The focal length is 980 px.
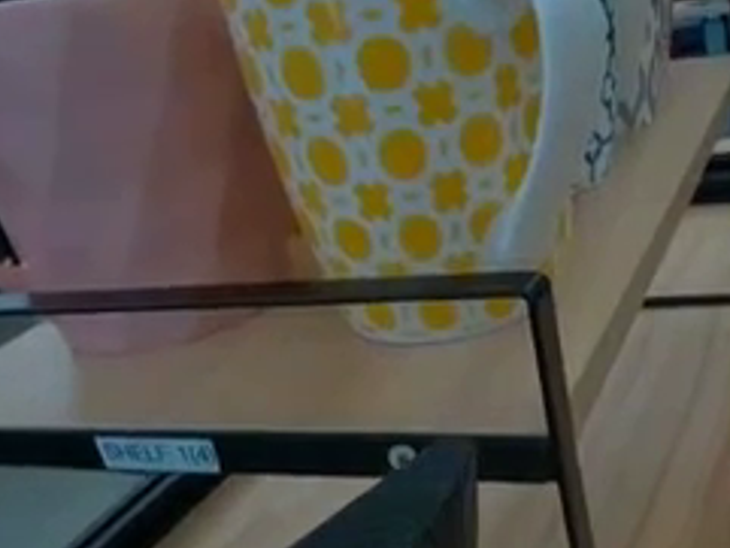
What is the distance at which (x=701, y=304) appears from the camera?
572 millimetres

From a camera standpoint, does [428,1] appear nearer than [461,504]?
No

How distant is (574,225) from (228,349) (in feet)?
0.383

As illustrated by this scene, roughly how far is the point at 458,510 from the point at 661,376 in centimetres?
44.2

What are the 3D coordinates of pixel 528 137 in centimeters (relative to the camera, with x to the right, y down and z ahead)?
(3.9, -3.2, 22.9)

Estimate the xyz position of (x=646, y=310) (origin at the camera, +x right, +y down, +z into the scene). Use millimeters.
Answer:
(174, 22, 586)

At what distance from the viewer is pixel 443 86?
22.8 cm

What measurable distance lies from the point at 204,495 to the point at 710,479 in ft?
0.837

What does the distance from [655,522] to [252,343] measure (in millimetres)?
200

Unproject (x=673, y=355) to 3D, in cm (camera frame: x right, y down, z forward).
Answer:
(17.1, 4.5, 52.3)

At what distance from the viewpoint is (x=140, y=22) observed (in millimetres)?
269

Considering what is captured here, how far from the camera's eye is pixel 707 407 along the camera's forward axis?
463mm

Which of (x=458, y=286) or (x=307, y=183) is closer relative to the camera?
(x=458, y=286)

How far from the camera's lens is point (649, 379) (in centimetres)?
50.4

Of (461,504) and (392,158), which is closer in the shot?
(461,504)

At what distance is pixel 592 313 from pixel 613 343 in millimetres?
12

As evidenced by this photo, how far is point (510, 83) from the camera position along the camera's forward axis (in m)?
0.224

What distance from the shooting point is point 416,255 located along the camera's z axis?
249 mm

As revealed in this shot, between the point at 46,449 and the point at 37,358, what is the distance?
0.050 metres

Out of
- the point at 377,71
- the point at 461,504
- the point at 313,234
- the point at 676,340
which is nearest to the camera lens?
the point at 461,504

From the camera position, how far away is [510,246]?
24.1cm

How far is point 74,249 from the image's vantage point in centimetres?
29.1

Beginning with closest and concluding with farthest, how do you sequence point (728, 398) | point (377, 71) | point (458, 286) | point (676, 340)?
point (458, 286) < point (377, 71) < point (728, 398) < point (676, 340)
